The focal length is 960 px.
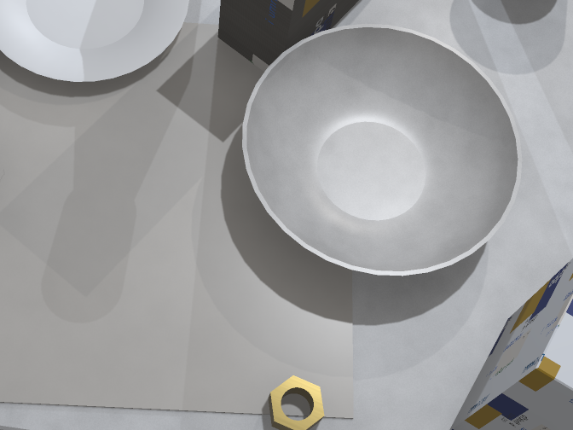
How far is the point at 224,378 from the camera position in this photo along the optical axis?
623mm

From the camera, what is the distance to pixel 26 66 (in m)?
0.683

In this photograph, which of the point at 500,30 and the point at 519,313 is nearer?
the point at 519,313

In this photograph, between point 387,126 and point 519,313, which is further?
point 387,126

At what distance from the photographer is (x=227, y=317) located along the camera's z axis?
63.9 centimetres

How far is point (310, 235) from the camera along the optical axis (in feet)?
2.123

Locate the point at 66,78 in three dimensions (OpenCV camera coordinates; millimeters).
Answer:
(-158, -98, 683)

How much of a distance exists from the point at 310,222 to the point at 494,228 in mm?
124

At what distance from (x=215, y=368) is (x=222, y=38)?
25.3 centimetres

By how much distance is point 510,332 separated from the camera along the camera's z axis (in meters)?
0.618

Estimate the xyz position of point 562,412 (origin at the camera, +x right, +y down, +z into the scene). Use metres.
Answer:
(0.144, 0.103, 0.502)

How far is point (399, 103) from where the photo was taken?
2.333ft

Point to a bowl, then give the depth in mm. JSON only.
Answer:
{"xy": [382, 149], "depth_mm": 699}

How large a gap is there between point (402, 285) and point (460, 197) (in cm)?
7.7

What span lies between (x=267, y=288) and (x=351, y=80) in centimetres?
17.1

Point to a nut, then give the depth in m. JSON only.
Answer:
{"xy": [303, 391], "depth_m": 0.613}

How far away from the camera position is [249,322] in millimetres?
640

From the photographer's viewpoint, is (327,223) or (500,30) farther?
(500,30)

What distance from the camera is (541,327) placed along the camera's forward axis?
0.526 m
